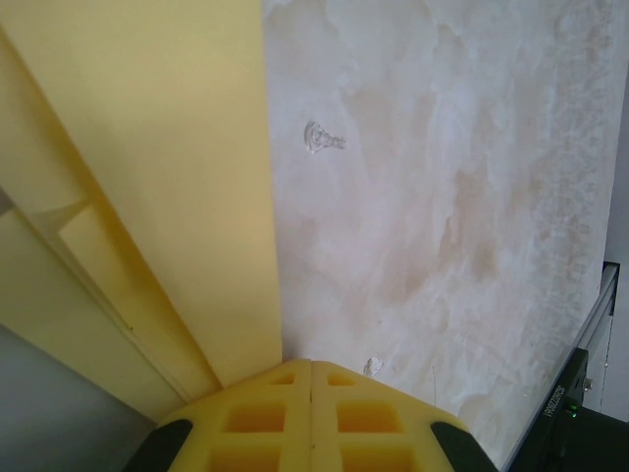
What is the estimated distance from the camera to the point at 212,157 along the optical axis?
0.064 meters

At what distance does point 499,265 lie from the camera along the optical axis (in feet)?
0.619

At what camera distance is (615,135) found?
0.372 m

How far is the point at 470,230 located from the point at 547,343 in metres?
0.192

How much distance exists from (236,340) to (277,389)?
0.012 metres

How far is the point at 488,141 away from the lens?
0.523 ft

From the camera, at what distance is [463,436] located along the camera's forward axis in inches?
2.34

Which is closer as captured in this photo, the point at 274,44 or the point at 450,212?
the point at 274,44

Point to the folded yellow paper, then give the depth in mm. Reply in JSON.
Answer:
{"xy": [166, 176], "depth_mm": 59}

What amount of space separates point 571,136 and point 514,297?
0.403ft

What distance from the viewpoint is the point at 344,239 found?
10.2 cm

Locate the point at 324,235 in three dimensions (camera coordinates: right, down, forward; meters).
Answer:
(0.004, -0.001, 0.097)

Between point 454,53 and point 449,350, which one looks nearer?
point 454,53

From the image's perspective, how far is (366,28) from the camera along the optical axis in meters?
0.097

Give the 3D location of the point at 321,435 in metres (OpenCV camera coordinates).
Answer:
(0.002, 0.030, 0.060)

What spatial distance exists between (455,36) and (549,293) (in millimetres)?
214

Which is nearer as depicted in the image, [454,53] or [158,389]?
[158,389]

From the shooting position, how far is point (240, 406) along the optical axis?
0.070 m
